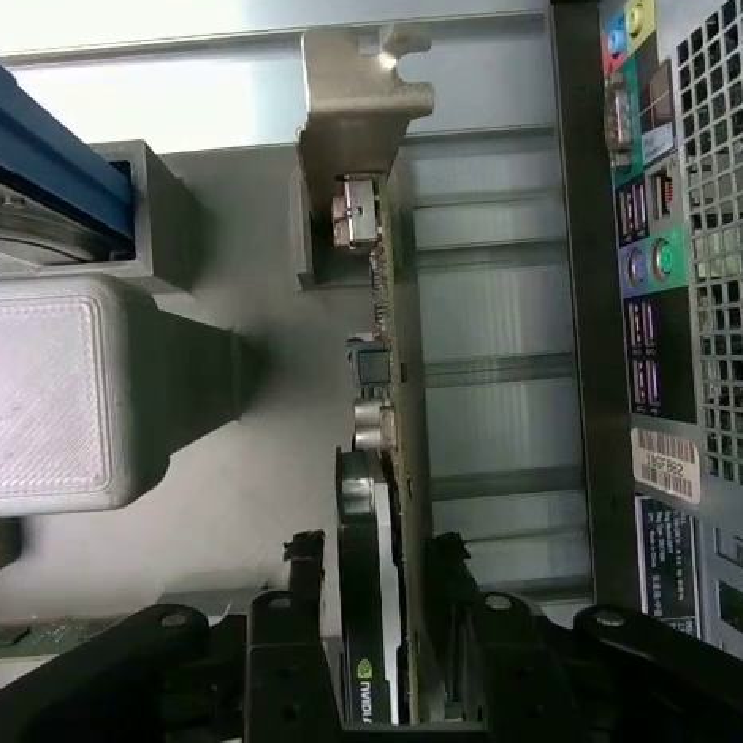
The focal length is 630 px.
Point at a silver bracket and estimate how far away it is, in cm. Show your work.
Position in the image: (363, 108)
Edges: (306, 122), (426, 114)
Size in the image = √((426 − 306)² + (122 − 114)²) = 120 px
Real size ≈ 1.8 cm
Distance = focal length × real size ÷ size in the image = 630 × 1.8 ÷ 120 = 9.4 cm
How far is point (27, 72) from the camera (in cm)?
21.6
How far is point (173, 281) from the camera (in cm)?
19.0
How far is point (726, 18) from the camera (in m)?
0.138
